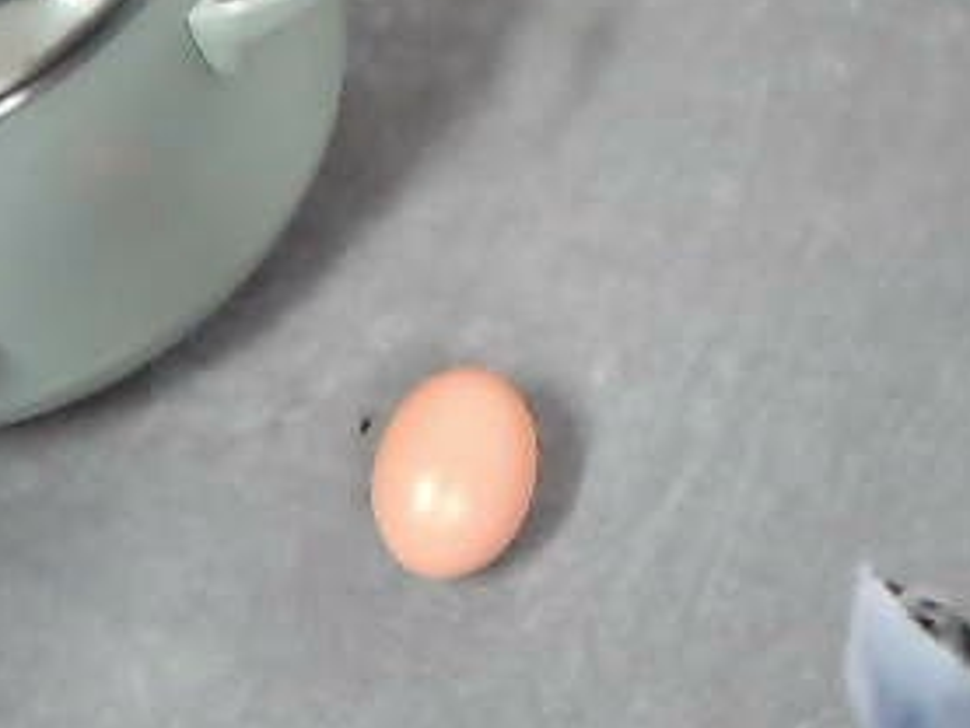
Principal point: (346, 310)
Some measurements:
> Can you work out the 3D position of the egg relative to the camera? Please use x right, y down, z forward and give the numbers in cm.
2.7, 4.0, 40.4
